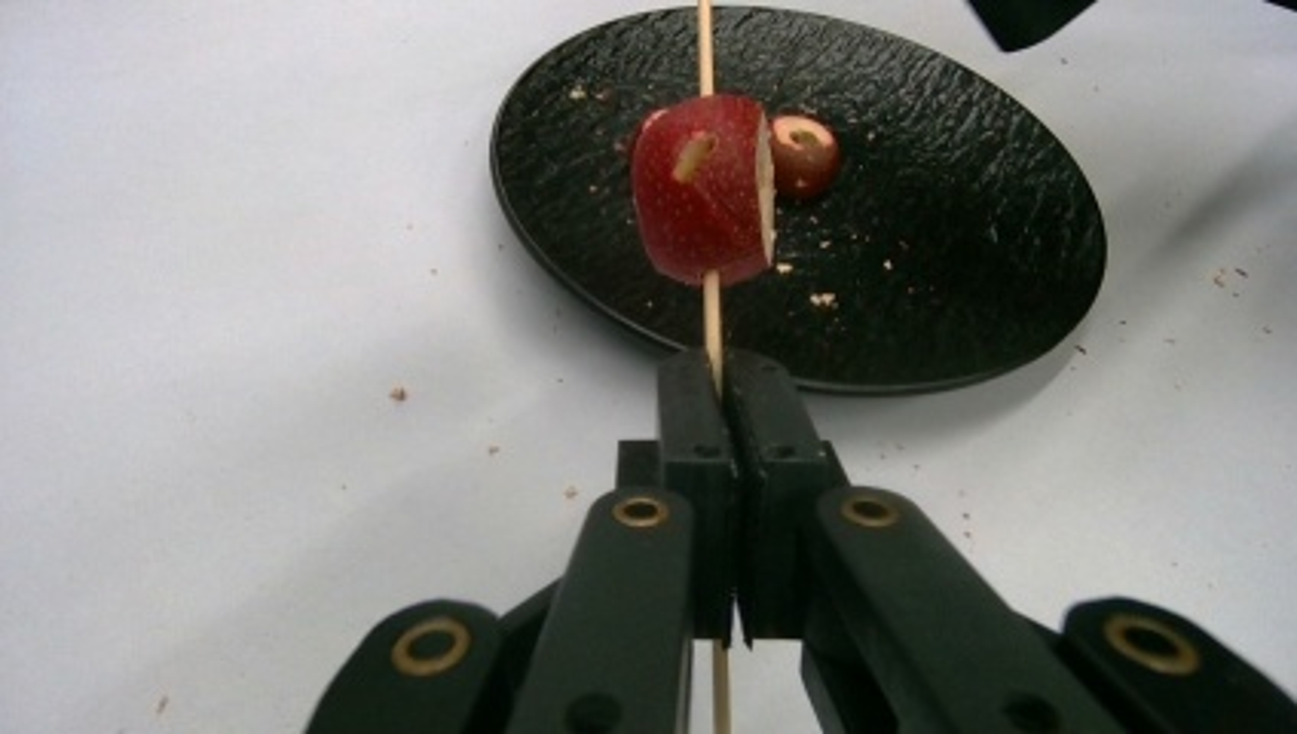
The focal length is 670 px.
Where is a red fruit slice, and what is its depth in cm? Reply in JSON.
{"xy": [698, 160], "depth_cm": 8.7}
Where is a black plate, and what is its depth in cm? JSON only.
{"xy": [934, 282], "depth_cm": 21.0}
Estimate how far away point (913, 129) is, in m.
0.263
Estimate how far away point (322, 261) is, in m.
0.210
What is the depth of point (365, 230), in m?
0.220
